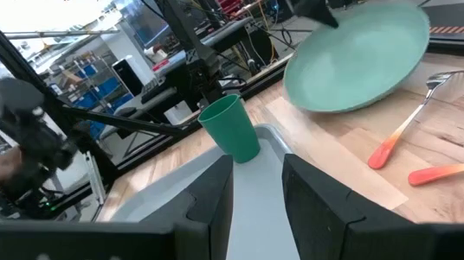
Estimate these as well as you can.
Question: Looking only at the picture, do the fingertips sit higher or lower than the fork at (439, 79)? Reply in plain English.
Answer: The fingertips are lower in the picture.

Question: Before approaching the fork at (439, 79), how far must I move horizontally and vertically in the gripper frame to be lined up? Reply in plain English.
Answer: You'd move 0.288 m to the right and 0.031 m down.

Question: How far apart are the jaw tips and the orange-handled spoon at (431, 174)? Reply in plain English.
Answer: 0.252 m from the fingertips.

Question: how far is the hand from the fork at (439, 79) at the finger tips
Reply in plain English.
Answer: Looks like 0.417 m.

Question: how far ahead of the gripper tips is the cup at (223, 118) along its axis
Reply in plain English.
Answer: Approx. 0.326 m.

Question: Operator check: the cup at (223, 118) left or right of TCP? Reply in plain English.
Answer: The answer is left.

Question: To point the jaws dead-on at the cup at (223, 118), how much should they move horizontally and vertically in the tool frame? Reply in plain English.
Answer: The alignment correction needed for the cup at (223, 118) in the end effector's frame is 0.024 m to the left and 0.102 m down.

